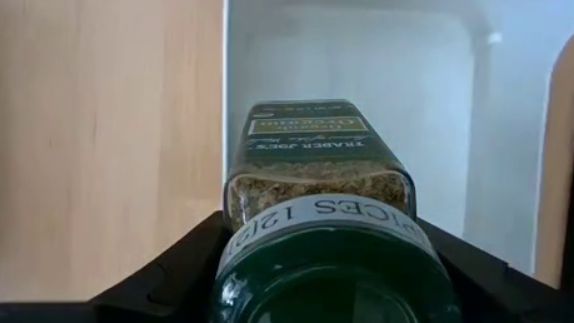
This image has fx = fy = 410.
Taking depth into account, what's the distance between point [484, 133] and point [233, 302]? Roughly is fine.
=> 21 centimetres
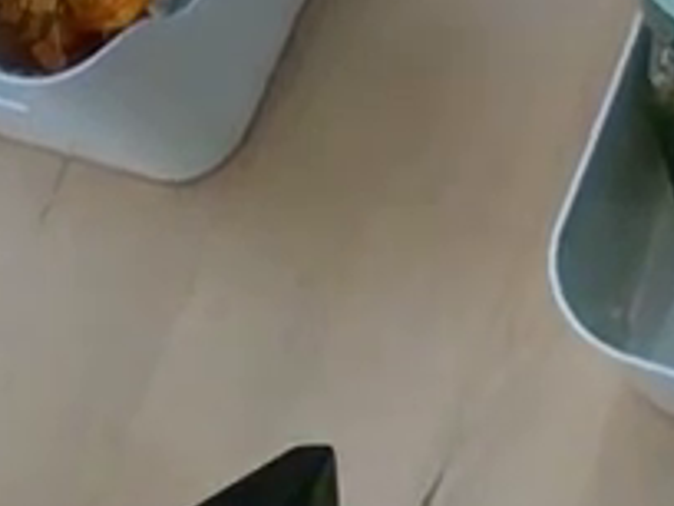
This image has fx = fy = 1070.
Taking depth into account, what's the distance between point [275, 200] and point [606, 8]? Roughly is fine.
=> 12 centimetres
